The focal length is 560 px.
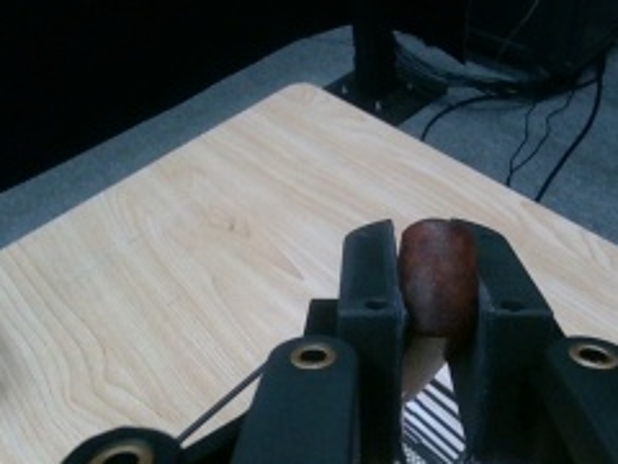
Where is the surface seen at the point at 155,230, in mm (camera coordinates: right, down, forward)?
(-137, -1, 525)

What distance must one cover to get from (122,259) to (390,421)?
1.513 ft

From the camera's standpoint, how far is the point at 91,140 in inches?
54.46

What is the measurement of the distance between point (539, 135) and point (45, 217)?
4.254 feet

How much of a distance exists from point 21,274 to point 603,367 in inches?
20.95

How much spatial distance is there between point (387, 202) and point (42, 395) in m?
0.313

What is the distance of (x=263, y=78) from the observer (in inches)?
69.91

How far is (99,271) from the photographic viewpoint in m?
0.500

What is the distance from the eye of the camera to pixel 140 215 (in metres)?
0.543

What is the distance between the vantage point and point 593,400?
0.190 ft

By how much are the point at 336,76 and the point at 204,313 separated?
1.401 m

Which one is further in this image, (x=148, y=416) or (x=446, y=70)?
(x=446, y=70)

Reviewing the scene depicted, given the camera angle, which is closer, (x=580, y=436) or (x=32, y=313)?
(x=580, y=436)

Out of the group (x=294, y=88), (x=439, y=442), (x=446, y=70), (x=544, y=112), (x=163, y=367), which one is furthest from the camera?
(x=446, y=70)

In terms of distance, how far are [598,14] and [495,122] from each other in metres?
0.412

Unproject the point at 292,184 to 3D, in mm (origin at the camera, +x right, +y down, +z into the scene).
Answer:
(-14, -45, 542)

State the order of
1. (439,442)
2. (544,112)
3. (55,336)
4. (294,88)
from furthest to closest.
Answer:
(544,112)
(294,88)
(55,336)
(439,442)

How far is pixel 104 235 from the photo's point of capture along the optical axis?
0.532 m

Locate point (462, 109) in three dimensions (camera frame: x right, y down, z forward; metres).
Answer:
(0.451, -0.359, 1.612)

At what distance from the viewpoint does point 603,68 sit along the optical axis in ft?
5.427

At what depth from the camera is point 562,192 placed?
4.340 ft

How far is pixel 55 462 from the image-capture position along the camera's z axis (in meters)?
0.383

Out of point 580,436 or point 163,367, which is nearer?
point 580,436
